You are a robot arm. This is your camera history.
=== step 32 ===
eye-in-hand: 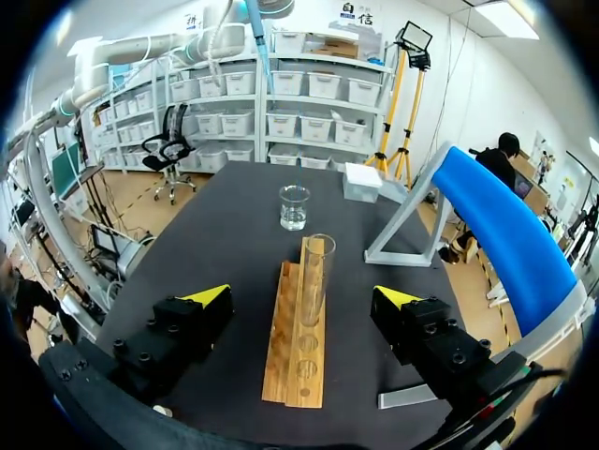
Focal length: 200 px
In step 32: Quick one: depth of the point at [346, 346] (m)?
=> The depth is 0.25 m.
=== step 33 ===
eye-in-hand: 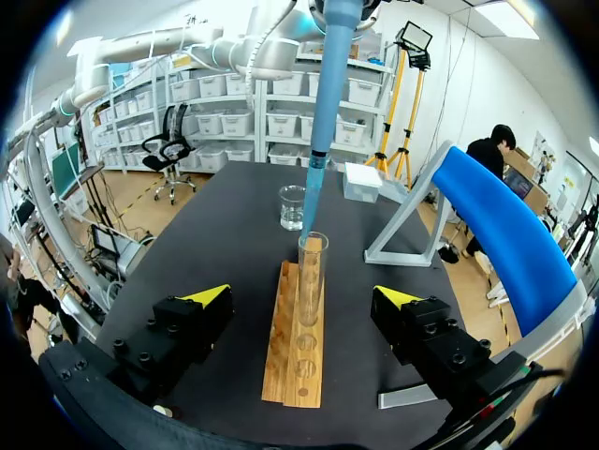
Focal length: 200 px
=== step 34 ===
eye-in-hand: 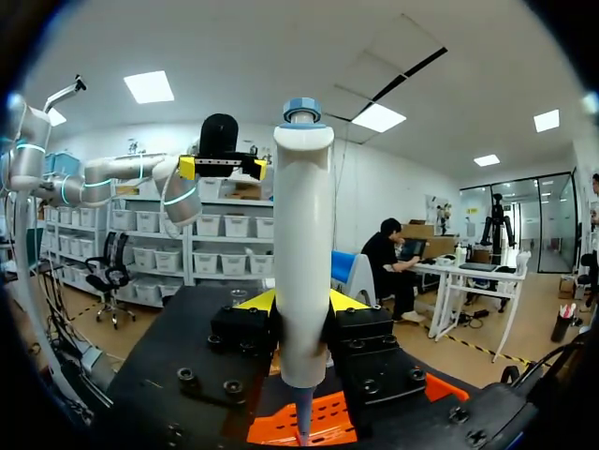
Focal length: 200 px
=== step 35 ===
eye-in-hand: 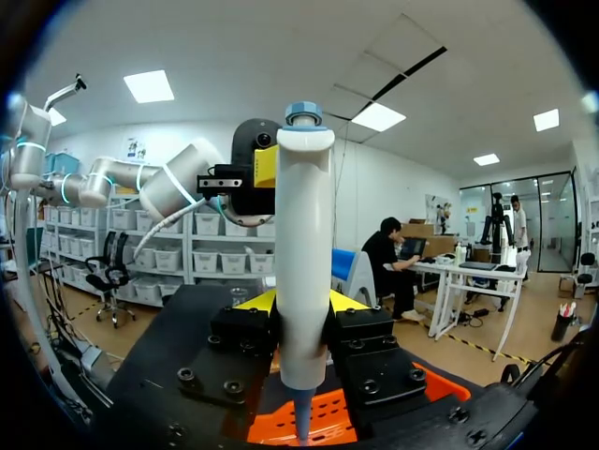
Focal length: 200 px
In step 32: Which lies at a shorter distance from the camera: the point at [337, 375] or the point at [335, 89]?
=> The point at [337, 375] is closer to the camera.
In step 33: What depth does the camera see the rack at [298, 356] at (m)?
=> Estimated at 0.17 m.
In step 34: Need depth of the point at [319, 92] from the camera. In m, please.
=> 1.97 m, roughly.
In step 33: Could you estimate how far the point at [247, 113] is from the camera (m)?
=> About 1.66 m.
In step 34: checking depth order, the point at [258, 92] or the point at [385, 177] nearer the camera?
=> The nearer one is the point at [258, 92].
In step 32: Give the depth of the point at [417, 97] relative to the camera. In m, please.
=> The camera is 1.38 m from the point at [417, 97].
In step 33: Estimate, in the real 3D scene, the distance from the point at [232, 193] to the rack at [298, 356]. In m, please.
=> I'd say 0.48 m.
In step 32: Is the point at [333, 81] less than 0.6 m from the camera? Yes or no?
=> No
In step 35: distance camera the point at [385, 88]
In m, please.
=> The depth is 1.75 m.
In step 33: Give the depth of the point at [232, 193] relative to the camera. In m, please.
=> Around 0.55 m.
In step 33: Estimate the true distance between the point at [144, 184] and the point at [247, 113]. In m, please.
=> My estimate is 1.70 m.
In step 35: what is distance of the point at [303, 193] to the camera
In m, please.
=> Its depth is about 0.08 m.
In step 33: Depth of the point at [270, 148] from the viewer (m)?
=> Estimated at 2.08 m.
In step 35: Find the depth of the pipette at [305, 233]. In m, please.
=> Estimated at 0.08 m.
